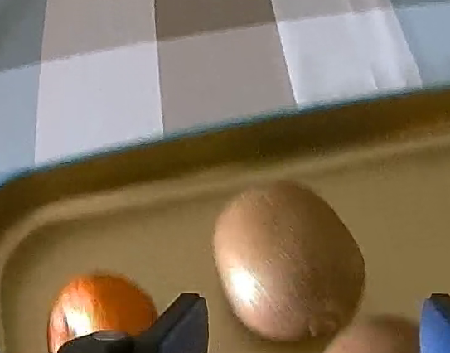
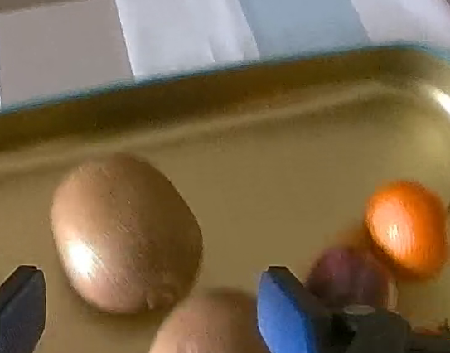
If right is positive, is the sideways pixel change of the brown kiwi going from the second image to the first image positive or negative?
positive

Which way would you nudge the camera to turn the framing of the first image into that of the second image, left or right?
right

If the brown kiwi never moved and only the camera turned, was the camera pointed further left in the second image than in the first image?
no

